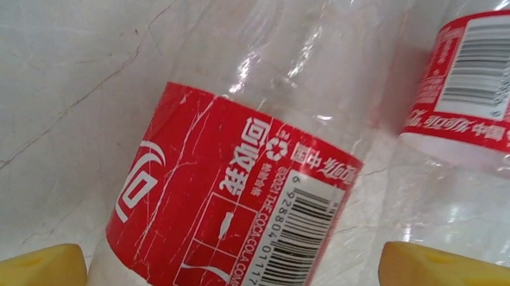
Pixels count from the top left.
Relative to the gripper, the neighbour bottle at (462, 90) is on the right.
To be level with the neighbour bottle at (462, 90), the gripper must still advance 1.4 inches.
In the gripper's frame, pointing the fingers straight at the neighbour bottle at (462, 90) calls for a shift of 3.0 inches to the right and 1.5 inches up.
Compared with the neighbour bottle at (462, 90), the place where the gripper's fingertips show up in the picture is lower.
